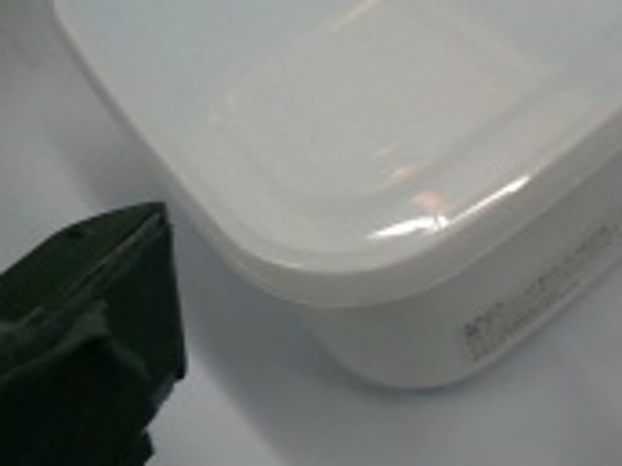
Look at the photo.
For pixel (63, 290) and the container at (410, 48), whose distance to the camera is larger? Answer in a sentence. Of pixel (63, 290) and the container at (410, 48), the one with the larger depth is the container at (410, 48).
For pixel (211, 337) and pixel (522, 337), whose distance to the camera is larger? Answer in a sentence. Of pixel (211, 337) and pixel (522, 337), the one with the larger depth is pixel (211, 337).
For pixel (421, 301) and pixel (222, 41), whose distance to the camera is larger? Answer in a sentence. Of pixel (421, 301) and pixel (222, 41), the one with the larger depth is pixel (222, 41).
